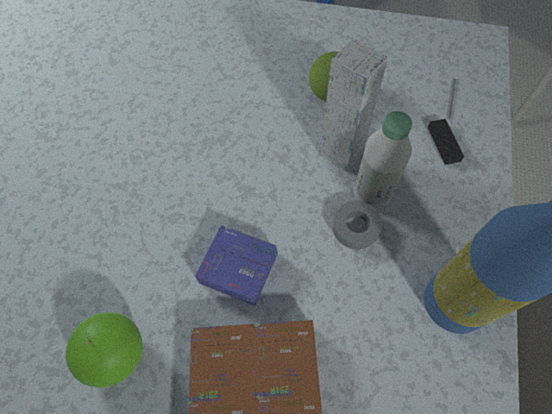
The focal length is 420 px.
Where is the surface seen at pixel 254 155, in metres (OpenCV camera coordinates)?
(-0.033, -0.076, 0.625)

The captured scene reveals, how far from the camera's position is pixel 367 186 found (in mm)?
538

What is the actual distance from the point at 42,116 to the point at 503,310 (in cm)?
69.2

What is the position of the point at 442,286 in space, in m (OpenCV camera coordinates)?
(0.180, 0.086, 0.455)

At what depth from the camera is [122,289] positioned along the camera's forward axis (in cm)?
53.8

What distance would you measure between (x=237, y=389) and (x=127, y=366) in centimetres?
12.0

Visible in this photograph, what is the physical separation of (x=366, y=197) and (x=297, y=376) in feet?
0.795

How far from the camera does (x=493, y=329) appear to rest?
0.502 m

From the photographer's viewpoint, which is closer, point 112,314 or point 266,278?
point 112,314

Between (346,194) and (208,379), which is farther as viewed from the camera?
(346,194)

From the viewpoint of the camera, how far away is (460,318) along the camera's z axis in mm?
454

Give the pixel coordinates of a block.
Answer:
[445,141]

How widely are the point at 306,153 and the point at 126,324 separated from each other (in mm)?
336

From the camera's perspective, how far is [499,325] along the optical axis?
1.653 ft

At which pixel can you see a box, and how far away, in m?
(351,102), 0.486 m

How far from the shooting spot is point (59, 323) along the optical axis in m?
0.520

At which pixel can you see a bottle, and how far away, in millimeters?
(384, 160), 480 millimeters

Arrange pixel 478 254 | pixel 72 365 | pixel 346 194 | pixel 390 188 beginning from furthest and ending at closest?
pixel 346 194 → pixel 390 188 → pixel 72 365 → pixel 478 254

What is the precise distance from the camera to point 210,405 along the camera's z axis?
442 millimetres

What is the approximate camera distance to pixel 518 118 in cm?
157.9
